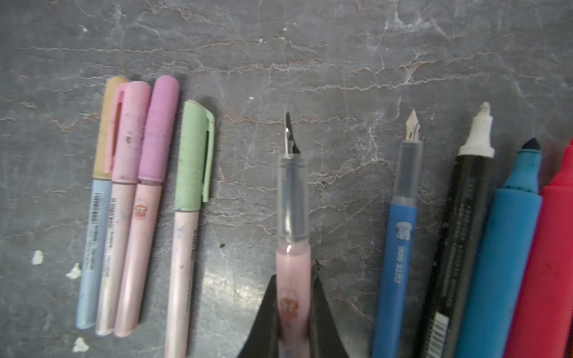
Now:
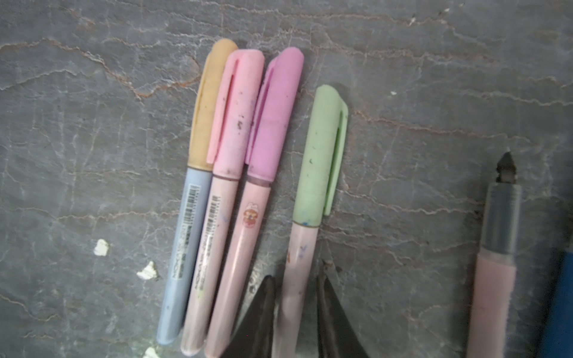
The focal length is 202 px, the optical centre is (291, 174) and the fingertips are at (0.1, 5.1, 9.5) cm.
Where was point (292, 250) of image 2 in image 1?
[175, 233]
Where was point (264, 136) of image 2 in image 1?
[147, 145]
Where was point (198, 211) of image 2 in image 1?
[102, 212]
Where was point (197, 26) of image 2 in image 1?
[104, 69]
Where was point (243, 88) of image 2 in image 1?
[128, 111]
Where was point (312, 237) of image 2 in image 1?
[188, 220]
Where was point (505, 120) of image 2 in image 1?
[336, 105]
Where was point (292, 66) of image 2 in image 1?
[164, 89]
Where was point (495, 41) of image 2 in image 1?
[322, 47]
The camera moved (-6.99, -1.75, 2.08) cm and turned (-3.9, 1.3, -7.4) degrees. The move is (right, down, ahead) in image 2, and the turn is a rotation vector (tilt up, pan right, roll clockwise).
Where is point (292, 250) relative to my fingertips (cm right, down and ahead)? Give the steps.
Match in image 1: (175, 233)
Lens distortion: small
Corrected for the turn = (175, 233) rotated by (3.9, -1.3, 7.4) degrees = (165, 204)
Disparity in x = 165 - 292 = -127 px
Pixels from centre = 165 - 291 = -126 px
Depth = (focal length × move right - pixels from centre × move ahead) / disparity = (202 × (-6.99) - (-126) × 2.08) / (-127) = (-1411.98 - (-262.08)) / (-127) = -1149.9 / (-127) = 9.1 cm
Right of the camera ≈ 0.1 cm
Down from the camera ≈ 3.2 cm
From the fingertips = (right, down, depth) - fingertips = (0.1, 3.2, 9.1) - (0.1, 5.1, 9.5) = (0.0, -1.9, -0.4) cm
Between the fingers? no
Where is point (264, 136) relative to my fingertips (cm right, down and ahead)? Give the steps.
Match in image 1: (147, 145)
Lens distortion: small
Corrected for the turn = (147, 145) rotated by (3.9, -1.3, 7.4) degrees = (144, 111)
Disparity in x = 144 - 264 = -120 px
Pixels from centre = 144 - 291 = -147 px
Depth = (focal length × move right - pixels from centre × move ahead) / disparity = (202 × (-6.99) - (-147) × 2.08) / (-120) = (-1411.98 - (-305.76)) / (-120) = -1106.22 / (-120) = 9.2 cm
Right of the camera = (x - centre x) × depth / focal length = (264 - 291) × 9.2 / 202 = -1.2 cm
Down from the camera = (y - centre y) × depth / focal length = (136 - 174) × 9.2 / 202 = -1.7 cm
From the fingertips = (right, down, depth) - fingertips = (-1.2, -1.7, 9.2) - (0.1, 5.1, 9.5) = (-1.3, -6.8, -0.3) cm
Between the fingers? no
